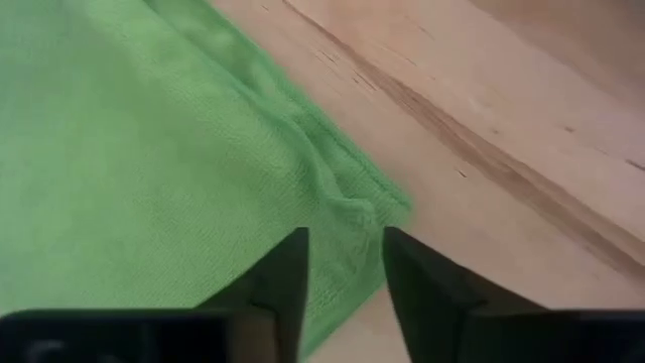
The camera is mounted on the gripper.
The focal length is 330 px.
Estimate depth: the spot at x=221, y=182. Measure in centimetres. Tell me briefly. The spot at x=221, y=182 lies at roughly 15.9 cm from the camera.
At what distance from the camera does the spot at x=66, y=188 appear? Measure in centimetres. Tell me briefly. The spot at x=66, y=188 lies at roughly 17.6 cm from the camera.
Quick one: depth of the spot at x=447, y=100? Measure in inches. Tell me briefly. The spot at x=447, y=100 sits 5.6 in from the camera.
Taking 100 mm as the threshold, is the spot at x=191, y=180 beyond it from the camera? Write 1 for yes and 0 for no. 1
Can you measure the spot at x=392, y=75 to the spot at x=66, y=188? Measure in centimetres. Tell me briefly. Going straight from the spot at x=392, y=75 to the spot at x=66, y=188 covers 18.1 cm.
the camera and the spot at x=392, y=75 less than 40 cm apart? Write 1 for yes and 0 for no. 1
